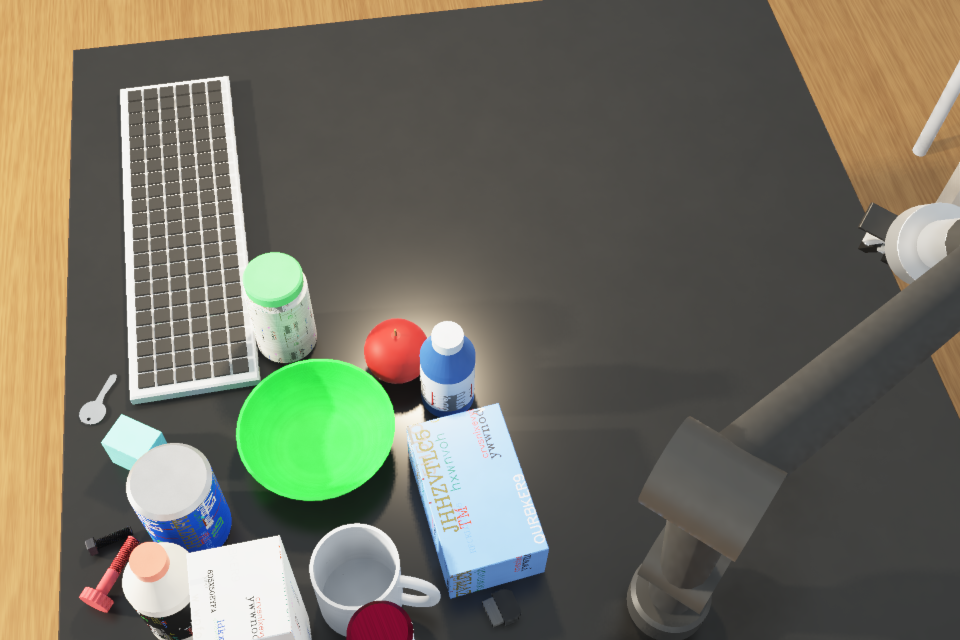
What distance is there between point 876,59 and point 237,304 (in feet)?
5.80

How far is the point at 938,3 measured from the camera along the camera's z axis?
99.05 inches

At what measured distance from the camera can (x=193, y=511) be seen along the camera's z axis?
95.0cm

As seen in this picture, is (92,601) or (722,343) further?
(722,343)

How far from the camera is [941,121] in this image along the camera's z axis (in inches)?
85.80

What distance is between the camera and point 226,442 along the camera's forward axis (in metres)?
1.10

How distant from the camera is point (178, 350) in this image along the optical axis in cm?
113.9

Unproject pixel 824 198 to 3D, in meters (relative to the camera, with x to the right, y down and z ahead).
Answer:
(0.402, -0.142, 1.287)

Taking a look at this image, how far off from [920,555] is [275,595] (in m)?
0.62

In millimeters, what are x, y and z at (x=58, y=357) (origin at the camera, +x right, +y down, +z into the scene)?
(-752, 67, 1966)

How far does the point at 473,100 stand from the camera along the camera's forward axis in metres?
1.36

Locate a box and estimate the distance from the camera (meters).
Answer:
(476, 500), 1.008 meters

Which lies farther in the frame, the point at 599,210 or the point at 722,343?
the point at 599,210

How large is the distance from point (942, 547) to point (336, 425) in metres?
0.60

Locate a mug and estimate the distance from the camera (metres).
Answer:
(361, 574), 1.028 metres

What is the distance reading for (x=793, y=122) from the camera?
1.35 metres

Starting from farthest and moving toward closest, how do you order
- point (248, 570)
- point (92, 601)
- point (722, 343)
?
point (722, 343)
point (92, 601)
point (248, 570)

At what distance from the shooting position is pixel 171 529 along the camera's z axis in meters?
0.96

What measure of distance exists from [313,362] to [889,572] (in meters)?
0.59
